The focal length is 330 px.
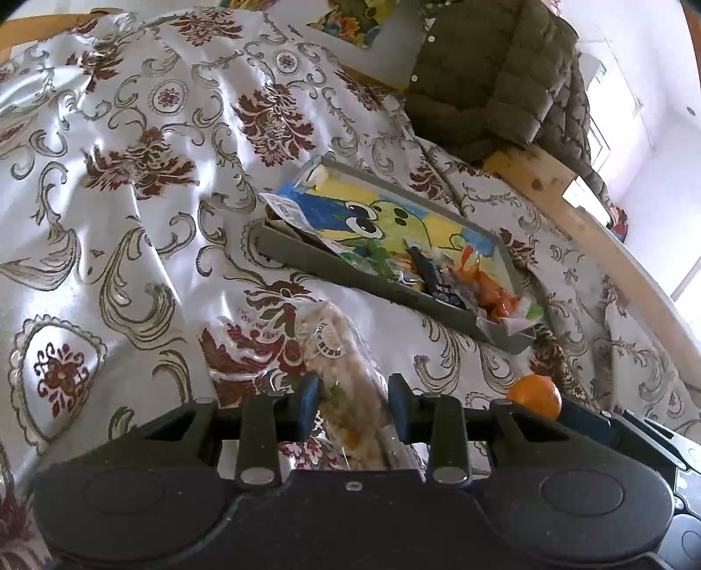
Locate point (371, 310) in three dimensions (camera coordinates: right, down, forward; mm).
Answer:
(17, 8, 324)

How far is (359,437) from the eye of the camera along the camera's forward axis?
0.127 metres

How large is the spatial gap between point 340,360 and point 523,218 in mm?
620

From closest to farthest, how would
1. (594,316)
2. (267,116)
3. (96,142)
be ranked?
(96,142) → (594,316) → (267,116)

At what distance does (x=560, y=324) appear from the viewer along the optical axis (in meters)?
0.431

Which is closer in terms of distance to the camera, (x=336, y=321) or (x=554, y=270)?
(x=336, y=321)

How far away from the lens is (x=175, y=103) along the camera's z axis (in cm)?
38.2

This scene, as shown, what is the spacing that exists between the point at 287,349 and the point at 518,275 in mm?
426

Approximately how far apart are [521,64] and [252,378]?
0.908 meters

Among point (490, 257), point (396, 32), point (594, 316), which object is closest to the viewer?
point (594, 316)

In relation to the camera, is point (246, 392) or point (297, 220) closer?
point (246, 392)

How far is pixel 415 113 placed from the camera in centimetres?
81.0

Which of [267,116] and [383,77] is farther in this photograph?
[383,77]

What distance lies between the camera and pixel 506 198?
0.635 metres

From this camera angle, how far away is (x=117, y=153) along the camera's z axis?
0.307 m

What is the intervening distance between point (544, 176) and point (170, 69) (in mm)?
813

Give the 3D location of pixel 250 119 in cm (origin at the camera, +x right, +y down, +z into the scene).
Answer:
(-17.5, -30.7, 47.0)

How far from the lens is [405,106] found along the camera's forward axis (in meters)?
0.826

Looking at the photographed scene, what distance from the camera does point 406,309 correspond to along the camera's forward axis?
1.136 ft

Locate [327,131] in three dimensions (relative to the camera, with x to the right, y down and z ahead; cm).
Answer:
(-5.3, -32.8, 56.7)

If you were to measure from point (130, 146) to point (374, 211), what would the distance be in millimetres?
386

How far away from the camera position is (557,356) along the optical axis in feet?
1.277

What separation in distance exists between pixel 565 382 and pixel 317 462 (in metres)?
0.342
